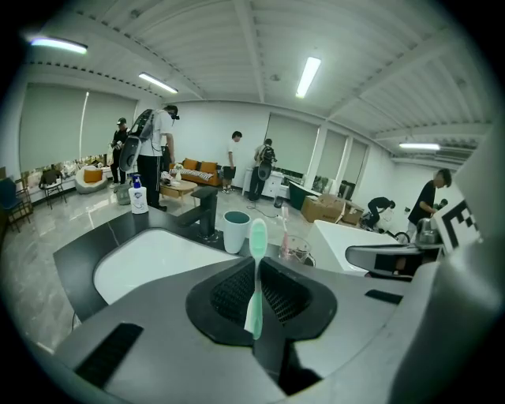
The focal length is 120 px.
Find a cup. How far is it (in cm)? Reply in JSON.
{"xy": [233, 236], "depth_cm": 32.1}
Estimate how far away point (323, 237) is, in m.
0.933
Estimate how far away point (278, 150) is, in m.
3.454
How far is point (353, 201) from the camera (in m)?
3.435
